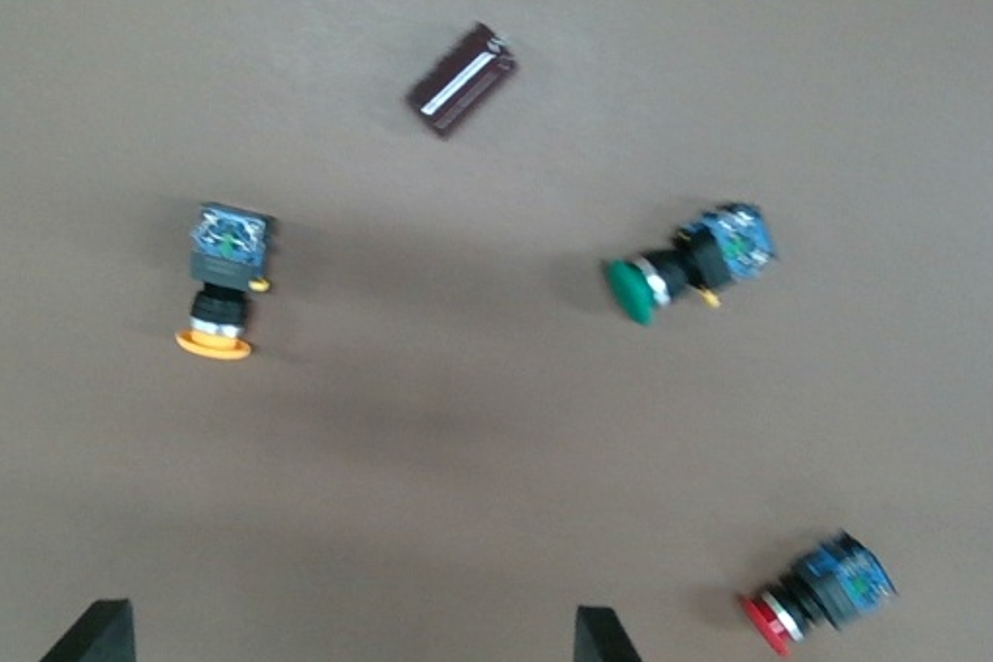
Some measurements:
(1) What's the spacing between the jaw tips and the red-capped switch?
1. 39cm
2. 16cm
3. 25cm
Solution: 1.
